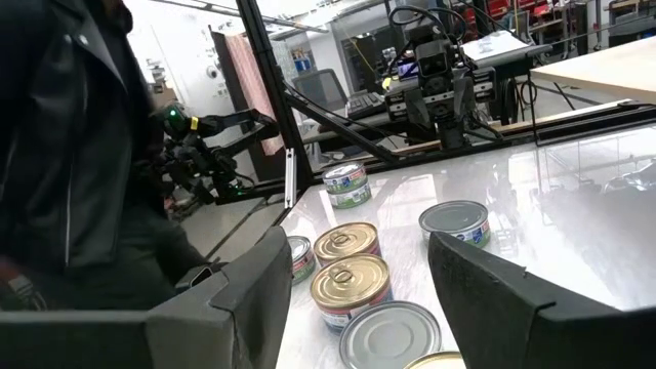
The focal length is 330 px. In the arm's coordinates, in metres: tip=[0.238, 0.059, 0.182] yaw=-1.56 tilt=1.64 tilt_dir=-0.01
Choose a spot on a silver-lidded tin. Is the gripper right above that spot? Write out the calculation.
Silver-lidded tin: pixel (393, 334)
Going straight down, the gripper lands: below the image
Error right in the image ≈ -0.003 m
Error up in the image ≈ 0.130 m
Image right, in the arm's axes = (cos(yaw), sin(yaw)) = (cos(-1.56), sin(-1.56)) = (0.011, -1.000)
Image up, in the arm's axes = (-sin(yaw), cos(yaw)) = (1.000, 0.011)
Move = error right × image right + error up × image up = -0.003 × (0.011, -1.000) + 0.130 × (1.000, 0.011) = (0.130, 0.004) m
New position = tip + move = (0.238, 0.059) + (0.130, 0.004) = (0.368, 0.063) m
Distance to move = √(0.130² + 0.004²) = 0.130 m
Lined up (within 0.02 m)? 0.130 ≥ 0.02, so no
